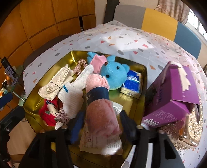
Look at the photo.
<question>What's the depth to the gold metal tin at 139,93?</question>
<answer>18.0 centimeters</answer>
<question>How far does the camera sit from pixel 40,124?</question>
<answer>16.5 centimeters</answer>
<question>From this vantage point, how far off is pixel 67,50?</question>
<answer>37.9 centimeters</answer>
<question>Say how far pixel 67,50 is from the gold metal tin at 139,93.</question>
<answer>42.0 centimeters</answer>
